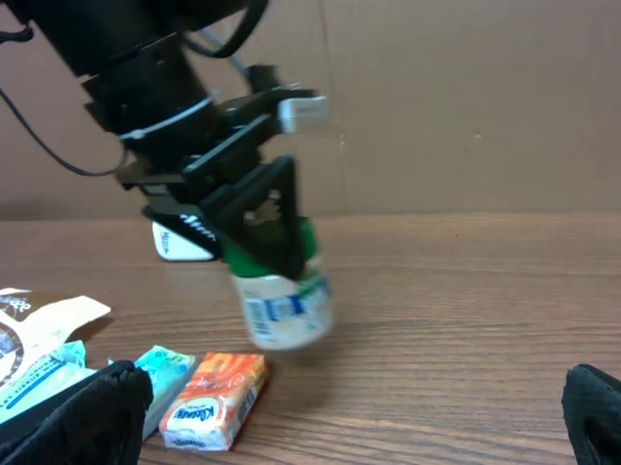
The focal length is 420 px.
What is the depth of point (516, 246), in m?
0.514
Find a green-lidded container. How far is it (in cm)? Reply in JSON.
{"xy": [285, 304], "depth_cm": 27.9}
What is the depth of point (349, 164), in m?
0.627
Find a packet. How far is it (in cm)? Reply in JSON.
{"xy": [205, 417], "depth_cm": 28.9}
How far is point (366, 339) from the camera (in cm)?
38.8
